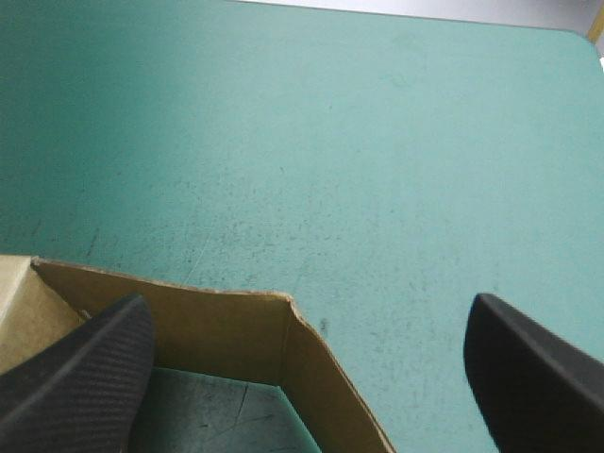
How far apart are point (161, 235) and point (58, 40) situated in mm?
253

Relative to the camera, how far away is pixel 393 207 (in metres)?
0.418

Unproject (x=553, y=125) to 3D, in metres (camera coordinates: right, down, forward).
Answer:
(0.258, -0.080, 0.481)

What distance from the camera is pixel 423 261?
0.395 metres

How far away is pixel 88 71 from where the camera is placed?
0.466 m

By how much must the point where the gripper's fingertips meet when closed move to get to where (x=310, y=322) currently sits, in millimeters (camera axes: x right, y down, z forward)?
(6, 60, 243)

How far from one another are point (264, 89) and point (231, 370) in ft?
0.900

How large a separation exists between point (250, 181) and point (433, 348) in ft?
0.677

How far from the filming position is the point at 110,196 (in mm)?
403

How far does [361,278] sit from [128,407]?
0.953 ft

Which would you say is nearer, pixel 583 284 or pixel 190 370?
pixel 190 370

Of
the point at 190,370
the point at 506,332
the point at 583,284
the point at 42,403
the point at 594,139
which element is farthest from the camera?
the point at 594,139

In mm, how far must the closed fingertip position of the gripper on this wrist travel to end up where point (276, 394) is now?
244

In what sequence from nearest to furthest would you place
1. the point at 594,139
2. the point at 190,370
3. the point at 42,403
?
the point at 42,403
the point at 190,370
the point at 594,139

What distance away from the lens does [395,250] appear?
0.398 metres

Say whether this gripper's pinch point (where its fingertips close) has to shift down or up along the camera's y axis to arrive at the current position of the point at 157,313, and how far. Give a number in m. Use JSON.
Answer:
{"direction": "down", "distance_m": 0.031}

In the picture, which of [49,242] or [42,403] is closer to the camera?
[42,403]

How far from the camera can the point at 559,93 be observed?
50.3cm

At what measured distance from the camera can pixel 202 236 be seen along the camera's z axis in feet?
1.286

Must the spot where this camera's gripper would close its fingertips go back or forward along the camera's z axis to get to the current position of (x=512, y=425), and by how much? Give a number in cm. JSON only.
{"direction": "back", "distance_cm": 2.4}

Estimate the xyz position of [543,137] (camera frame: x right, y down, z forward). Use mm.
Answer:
(244, -68, 474)

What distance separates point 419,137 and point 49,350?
0.413 meters

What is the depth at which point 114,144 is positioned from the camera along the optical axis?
1.403ft

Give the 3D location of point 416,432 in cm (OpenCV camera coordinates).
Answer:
(8.3, 16.3, 33.6)

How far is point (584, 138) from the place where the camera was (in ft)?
1.568

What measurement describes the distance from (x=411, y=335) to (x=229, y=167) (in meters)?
0.211
